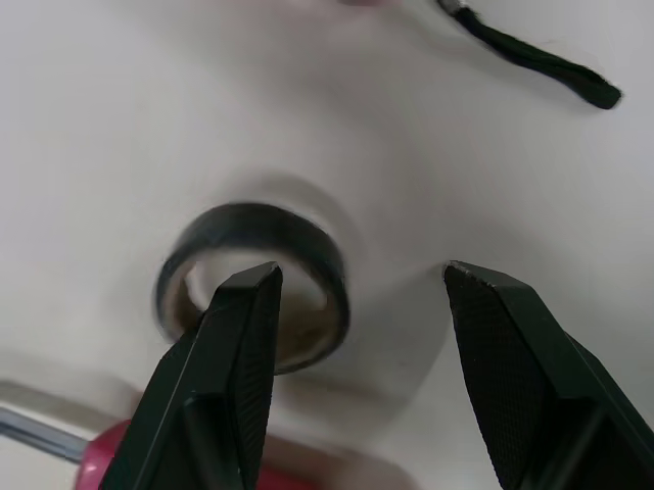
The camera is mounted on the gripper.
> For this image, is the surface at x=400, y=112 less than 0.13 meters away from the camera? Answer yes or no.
yes
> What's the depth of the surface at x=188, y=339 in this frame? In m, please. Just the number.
0.07
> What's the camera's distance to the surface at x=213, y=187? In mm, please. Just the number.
95
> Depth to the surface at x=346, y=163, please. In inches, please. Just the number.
4
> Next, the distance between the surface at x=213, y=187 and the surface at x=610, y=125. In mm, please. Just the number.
94
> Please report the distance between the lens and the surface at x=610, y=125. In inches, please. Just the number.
4
